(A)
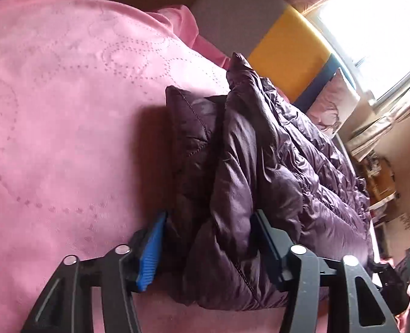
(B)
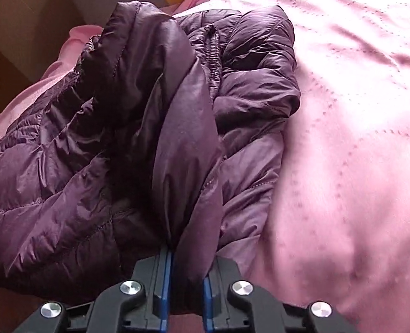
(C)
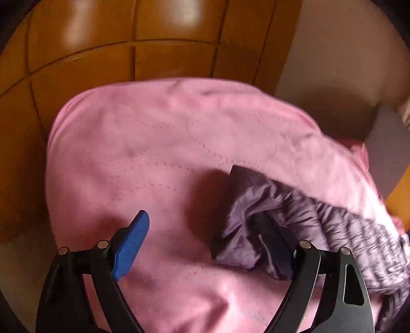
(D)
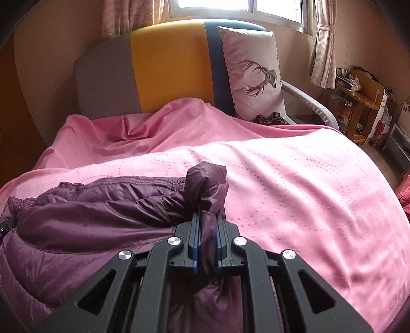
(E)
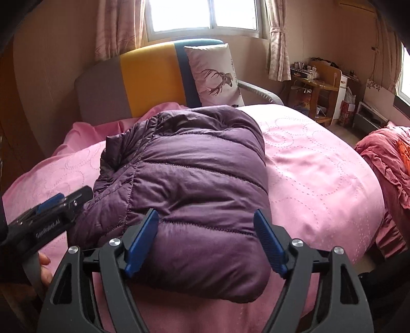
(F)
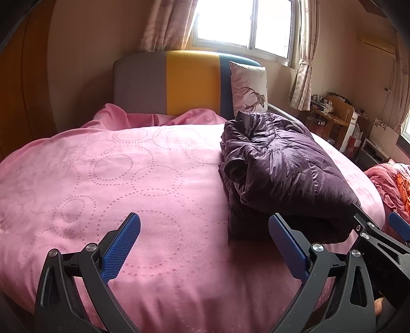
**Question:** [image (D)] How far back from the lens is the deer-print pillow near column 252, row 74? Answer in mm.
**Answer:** About 625 millimeters

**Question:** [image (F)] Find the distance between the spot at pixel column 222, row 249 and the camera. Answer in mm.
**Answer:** About 185 millimeters

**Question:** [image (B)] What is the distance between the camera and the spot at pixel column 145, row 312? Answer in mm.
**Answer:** About 69 millimeters

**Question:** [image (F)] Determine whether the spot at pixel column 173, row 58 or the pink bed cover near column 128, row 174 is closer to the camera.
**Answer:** The pink bed cover near column 128, row 174

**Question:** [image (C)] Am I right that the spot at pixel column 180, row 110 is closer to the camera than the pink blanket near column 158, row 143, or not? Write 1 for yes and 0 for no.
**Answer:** 0

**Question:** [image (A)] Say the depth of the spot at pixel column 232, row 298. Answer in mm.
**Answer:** About 85 millimeters

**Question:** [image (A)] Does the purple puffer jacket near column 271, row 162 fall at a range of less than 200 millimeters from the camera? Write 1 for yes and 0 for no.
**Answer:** 1

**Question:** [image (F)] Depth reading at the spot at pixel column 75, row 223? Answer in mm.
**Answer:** About 179 millimeters

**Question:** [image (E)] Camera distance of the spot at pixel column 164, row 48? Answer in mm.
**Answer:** About 796 millimeters

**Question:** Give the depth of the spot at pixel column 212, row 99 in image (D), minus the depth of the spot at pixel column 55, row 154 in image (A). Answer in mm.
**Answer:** 677 millimeters

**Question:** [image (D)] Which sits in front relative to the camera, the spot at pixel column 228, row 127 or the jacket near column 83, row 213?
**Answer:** The jacket near column 83, row 213

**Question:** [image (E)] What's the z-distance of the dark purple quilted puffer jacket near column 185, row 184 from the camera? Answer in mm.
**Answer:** About 126 millimeters

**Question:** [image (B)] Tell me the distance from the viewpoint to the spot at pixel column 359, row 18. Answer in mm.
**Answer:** About 250 millimeters

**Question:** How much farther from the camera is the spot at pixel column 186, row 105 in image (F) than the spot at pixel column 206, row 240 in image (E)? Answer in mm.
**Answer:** 913 millimeters

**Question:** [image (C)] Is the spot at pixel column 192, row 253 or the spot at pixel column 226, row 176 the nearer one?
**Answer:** The spot at pixel column 192, row 253

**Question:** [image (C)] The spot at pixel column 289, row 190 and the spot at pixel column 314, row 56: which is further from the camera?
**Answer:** The spot at pixel column 314, row 56

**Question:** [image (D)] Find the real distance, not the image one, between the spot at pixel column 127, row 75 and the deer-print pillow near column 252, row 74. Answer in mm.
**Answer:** About 601 millimeters

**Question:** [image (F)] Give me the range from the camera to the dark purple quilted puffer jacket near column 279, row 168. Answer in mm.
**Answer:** About 137 millimeters

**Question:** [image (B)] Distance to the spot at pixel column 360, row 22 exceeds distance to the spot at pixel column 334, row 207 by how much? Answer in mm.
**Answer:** About 95 millimeters

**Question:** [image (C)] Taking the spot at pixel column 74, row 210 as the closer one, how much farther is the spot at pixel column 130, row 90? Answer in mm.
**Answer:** About 145 millimeters

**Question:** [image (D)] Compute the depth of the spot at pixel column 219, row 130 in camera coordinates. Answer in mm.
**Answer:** About 626 millimeters

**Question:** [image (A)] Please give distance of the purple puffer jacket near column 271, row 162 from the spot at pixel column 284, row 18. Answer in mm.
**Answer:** About 960 millimeters

